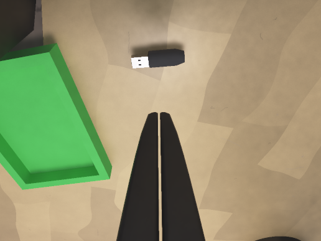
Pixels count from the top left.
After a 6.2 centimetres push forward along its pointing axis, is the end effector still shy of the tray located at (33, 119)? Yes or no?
no

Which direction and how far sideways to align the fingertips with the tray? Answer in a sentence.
I'd say 10.5 centimetres left.

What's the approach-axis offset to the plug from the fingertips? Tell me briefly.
5.0 centimetres or so.

